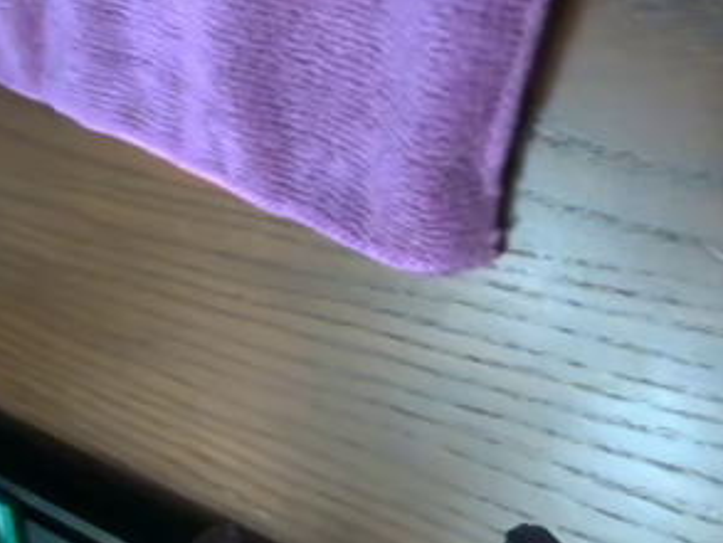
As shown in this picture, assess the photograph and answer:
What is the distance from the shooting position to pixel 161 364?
0.238m

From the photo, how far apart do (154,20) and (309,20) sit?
49 millimetres

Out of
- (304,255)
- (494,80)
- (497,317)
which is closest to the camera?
(494,80)

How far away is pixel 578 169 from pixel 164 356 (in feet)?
0.456

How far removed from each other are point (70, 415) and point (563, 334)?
7.34 inches

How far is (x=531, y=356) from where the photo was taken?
16.8 centimetres

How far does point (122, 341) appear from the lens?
9.71 inches

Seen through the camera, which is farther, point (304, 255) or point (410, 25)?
point (304, 255)

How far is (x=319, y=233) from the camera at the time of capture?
18.9cm

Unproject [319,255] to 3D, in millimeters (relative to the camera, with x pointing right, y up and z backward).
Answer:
(-10, 4, -191)

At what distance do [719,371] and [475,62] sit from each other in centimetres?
7.2

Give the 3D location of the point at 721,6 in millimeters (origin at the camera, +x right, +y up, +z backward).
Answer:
(58, 42, -128)

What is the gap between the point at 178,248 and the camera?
21.9cm

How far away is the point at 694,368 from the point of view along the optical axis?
0.148 m

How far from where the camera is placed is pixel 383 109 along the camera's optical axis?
0.163m

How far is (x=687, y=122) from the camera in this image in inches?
5.38

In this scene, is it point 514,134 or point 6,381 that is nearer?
point 514,134

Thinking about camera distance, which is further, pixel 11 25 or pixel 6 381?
pixel 6 381

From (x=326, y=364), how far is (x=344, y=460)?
27 millimetres

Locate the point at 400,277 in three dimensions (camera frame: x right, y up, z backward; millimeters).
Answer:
(9, -1, -180)

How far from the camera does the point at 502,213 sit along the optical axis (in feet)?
0.527

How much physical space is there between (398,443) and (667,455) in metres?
0.064

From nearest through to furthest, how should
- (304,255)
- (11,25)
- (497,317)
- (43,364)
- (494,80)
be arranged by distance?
1. (494,80)
2. (497,317)
3. (304,255)
4. (11,25)
5. (43,364)
